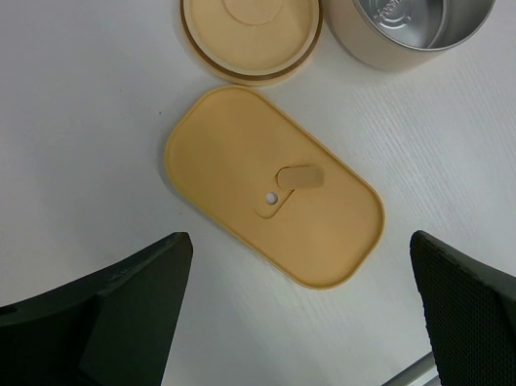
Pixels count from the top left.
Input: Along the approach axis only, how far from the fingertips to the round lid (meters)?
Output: ~0.220 meters
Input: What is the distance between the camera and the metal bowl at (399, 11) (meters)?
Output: ~0.324 meters
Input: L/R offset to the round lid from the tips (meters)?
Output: Left: 0.037 meters
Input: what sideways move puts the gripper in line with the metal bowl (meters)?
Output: Right: 0.086 meters
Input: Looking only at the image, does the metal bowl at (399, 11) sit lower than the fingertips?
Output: No
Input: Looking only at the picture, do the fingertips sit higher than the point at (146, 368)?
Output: Yes
